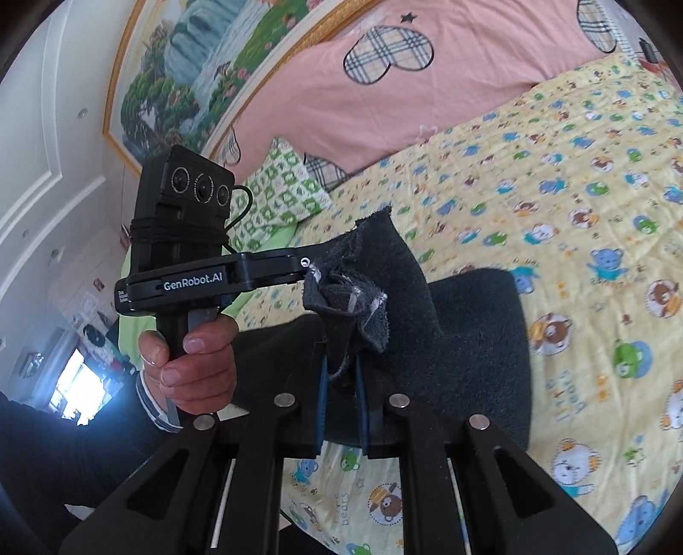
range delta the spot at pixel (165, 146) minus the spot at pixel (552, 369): 96 cm
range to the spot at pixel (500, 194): 26 cm
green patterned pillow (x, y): (278, 192)
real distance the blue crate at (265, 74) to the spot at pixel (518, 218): no blue crate in view
